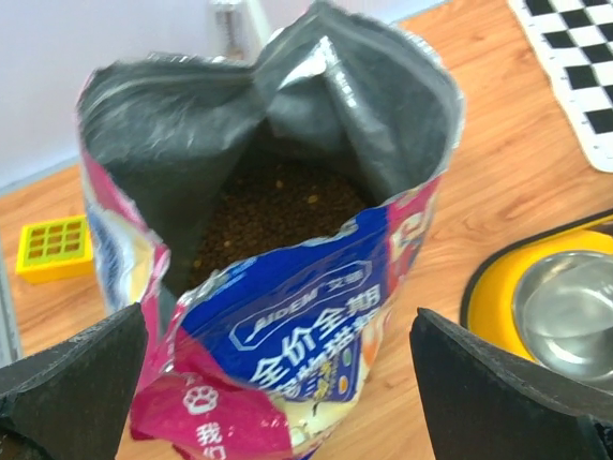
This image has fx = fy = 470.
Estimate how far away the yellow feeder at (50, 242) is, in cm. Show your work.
Real size ≈ 7.2 cm
Edges: (47, 220), (57, 278)
Size in the image = √((57 - 47)² + (278 - 220)²) = 59 px
Depth = focal length × real size / size in the image = 470 × 7.2 / 59 = 57.4 cm
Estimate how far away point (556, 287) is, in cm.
45.4
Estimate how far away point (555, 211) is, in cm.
51.7
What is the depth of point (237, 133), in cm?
31.6
